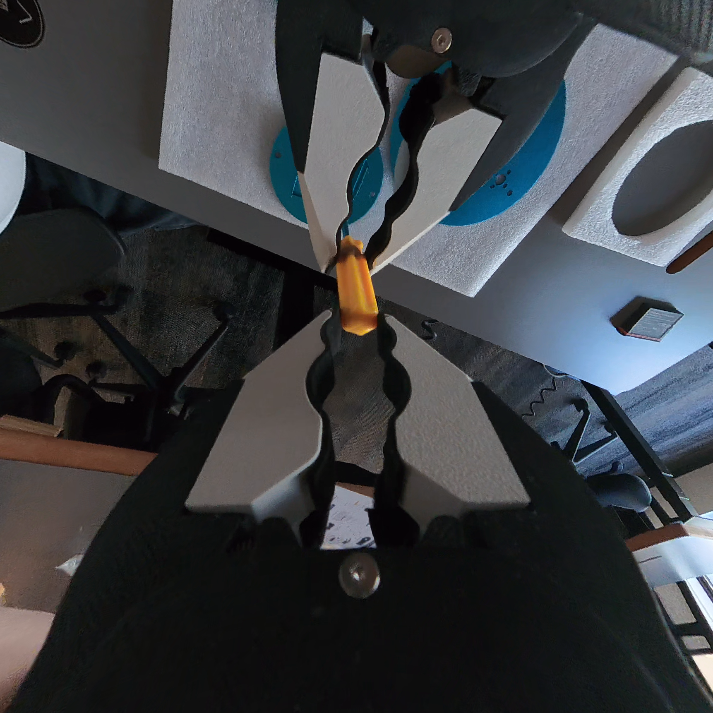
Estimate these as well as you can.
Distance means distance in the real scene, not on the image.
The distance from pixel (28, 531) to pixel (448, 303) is sixty-six centimetres.
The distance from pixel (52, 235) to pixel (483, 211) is forty-four centimetres.
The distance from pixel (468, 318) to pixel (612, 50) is twenty-two centimetres.
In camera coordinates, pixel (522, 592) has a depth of five centimetres.
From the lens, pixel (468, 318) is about thirty-five centimetres away.
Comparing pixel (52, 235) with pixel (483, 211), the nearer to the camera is pixel (483, 211).
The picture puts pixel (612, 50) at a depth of nineteen centimetres.
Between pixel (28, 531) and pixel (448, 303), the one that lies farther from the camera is pixel (28, 531).
